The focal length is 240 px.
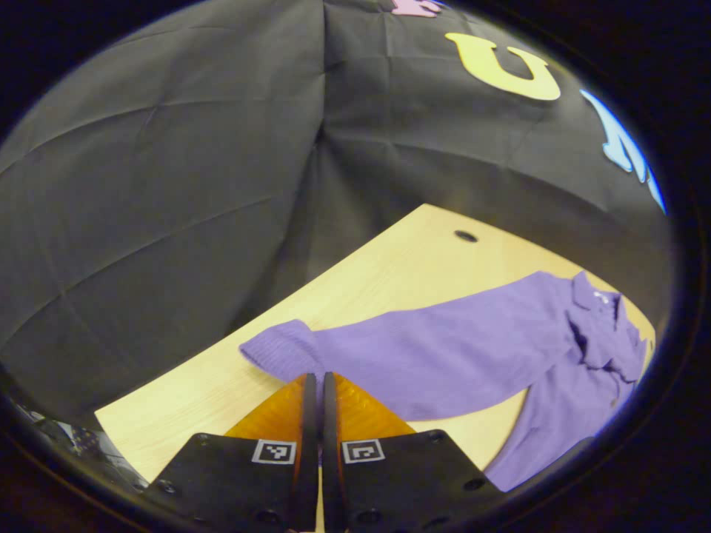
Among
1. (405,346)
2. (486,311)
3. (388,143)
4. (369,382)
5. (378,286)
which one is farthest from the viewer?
(388,143)

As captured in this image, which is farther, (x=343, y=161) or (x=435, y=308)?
(x=343, y=161)

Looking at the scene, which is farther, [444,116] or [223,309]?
[223,309]

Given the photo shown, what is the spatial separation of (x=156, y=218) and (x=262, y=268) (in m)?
0.434

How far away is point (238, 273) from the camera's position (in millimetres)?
710

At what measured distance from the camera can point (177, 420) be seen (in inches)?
4.52

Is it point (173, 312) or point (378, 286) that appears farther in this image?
point (173, 312)

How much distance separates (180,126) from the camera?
35.8 centimetres

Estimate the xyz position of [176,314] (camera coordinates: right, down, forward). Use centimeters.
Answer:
(-52.5, 16.5, 54.3)

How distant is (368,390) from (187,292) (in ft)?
2.099

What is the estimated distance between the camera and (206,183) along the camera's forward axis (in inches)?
19.68

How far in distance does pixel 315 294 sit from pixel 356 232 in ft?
2.240

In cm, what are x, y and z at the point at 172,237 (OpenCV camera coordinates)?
(-46.5, -8.9, 47.4)

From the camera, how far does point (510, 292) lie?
29.7cm

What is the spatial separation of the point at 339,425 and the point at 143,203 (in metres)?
0.619

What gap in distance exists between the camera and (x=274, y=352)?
6.23 inches

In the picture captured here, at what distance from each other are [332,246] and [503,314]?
852 mm

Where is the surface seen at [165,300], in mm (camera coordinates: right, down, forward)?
(-528, 109, 501)

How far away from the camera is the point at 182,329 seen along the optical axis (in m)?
0.572

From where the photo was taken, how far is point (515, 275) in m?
0.385

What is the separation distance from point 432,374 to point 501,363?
0.082 metres

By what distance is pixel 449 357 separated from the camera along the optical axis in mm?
197

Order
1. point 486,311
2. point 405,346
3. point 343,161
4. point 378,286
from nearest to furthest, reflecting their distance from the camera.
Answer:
point 405,346 → point 486,311 → point 378,286 → point 343,161
